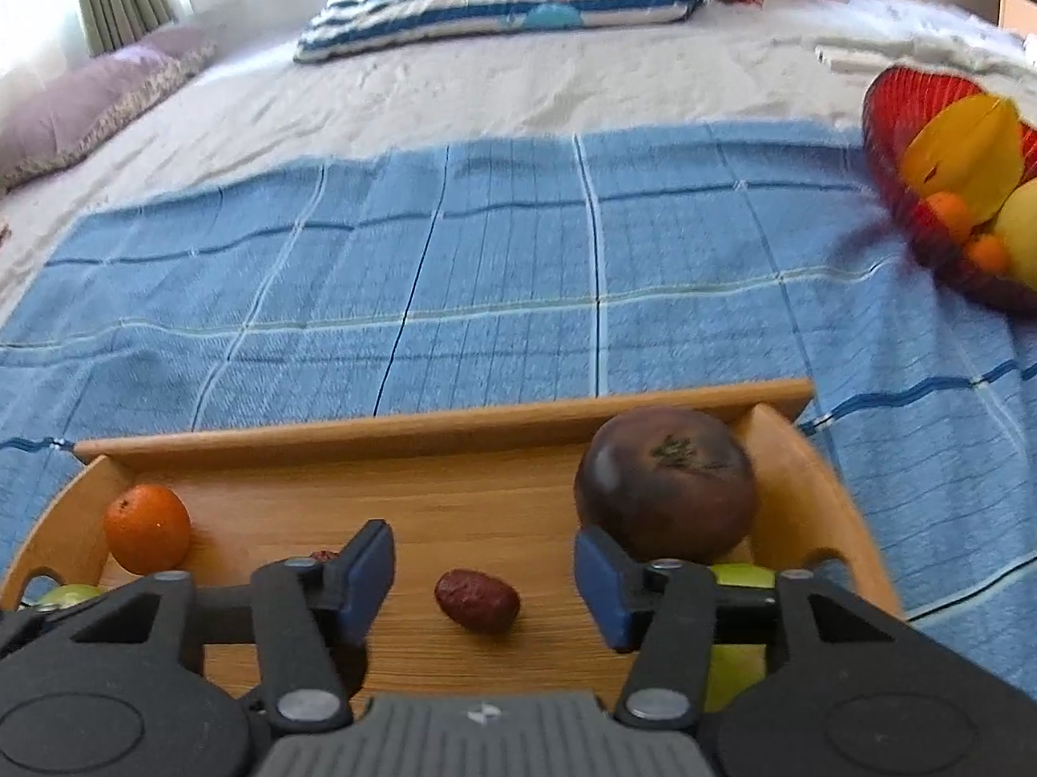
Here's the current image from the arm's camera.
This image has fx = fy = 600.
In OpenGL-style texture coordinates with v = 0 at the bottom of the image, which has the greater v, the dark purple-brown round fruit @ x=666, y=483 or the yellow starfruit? The yellow starfruit.
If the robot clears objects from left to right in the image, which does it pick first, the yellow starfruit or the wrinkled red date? The wrinkled red date.
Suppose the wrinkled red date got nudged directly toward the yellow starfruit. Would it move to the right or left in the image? Right.
